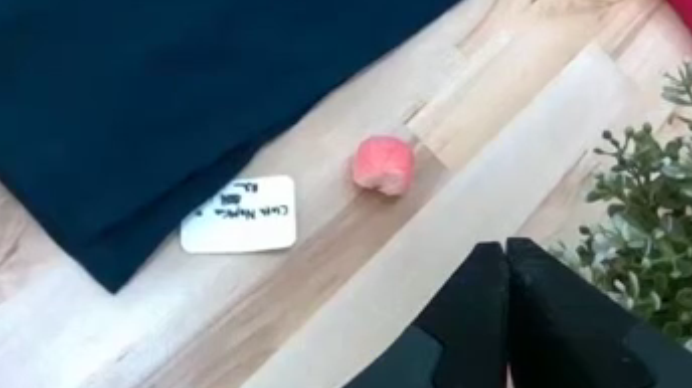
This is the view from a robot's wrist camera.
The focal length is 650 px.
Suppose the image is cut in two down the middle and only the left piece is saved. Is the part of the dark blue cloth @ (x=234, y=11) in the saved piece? yes
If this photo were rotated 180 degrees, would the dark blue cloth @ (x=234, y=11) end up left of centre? no
